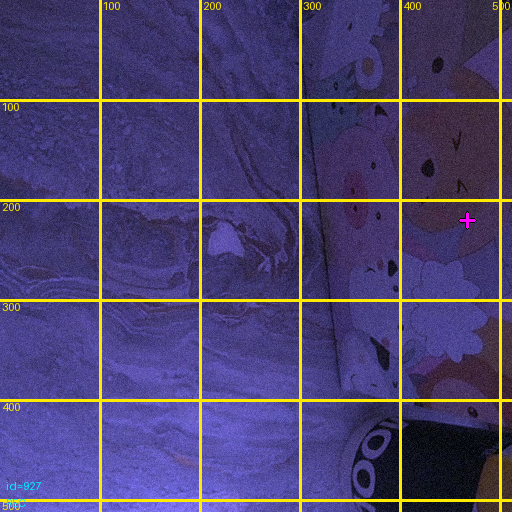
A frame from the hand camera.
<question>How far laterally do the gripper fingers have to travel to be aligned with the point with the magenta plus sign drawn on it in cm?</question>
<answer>right: 9.5</answer>
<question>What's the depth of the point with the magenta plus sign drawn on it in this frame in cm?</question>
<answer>19.6</answer>
